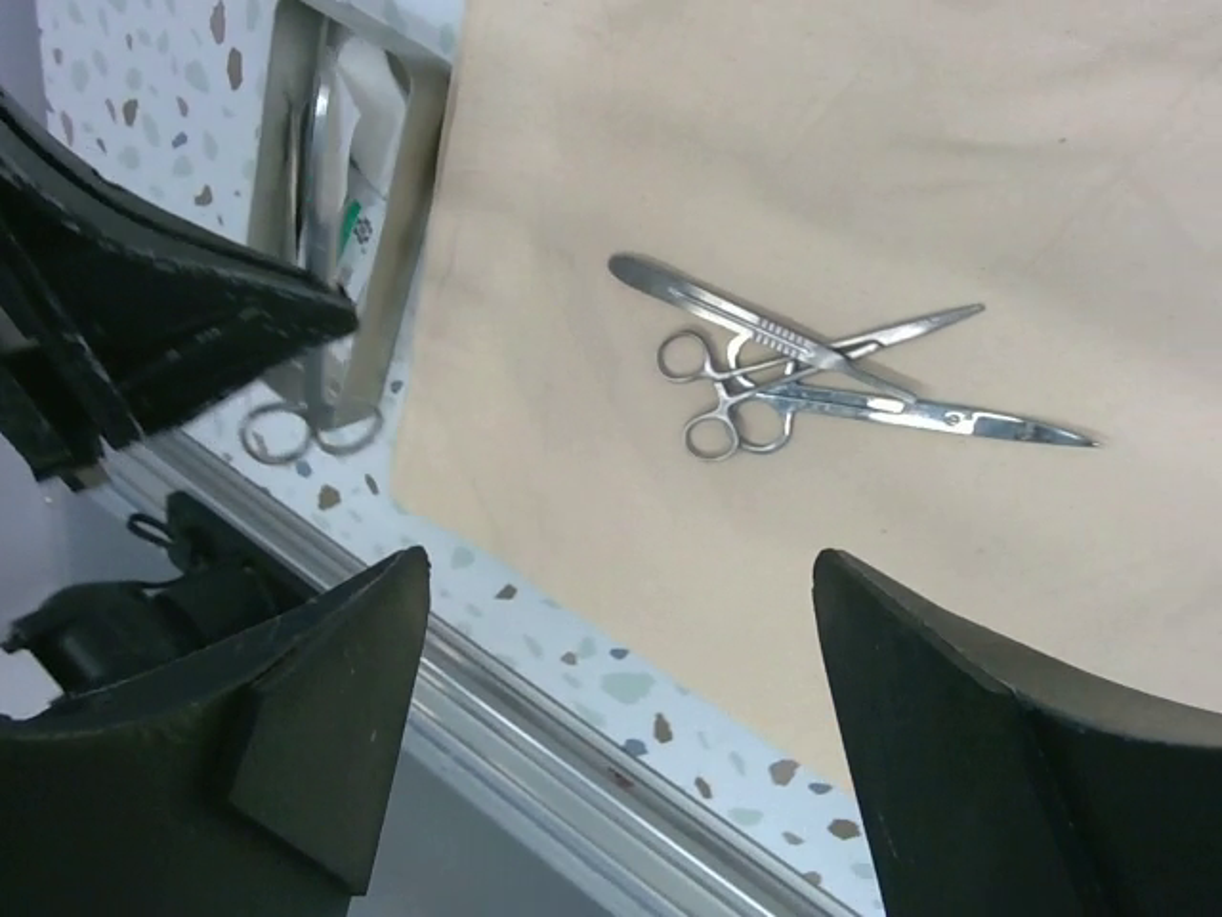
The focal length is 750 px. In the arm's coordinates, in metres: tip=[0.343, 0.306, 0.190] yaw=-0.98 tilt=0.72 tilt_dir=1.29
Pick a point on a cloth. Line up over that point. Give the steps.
Cloth: at (860, 167)
Going straight down, the gripper lands at: (842, 384)
Error right in the picture ≈ 0.000 m
Error up in the picture ≈ 0.078 m
Picture right, in the arm's axes = (cos(yaw), sin(yaw)) = (cos(-0.98), sin(-0.98)) = (0.557, -0.830)
Picture up, in the arm's axes = (-sin(yaw), cos(yaw)) = (0.830, 0.557)
Move = error right × picture right + error up × picture up = 0.000 × (0.557, -0.830) + 0.078 × (0.830, 0.557) = (0.065, 0.043) m
New position = tip + move = (0.343, 0.306) + (0.065, 0.043) = (0.408, 0.349) m
Length of the move = √(0.065² + 0.043²) = 0.078 m
Already lined up (within 0.02 m)? 0.078 ≥ 0.02, so no
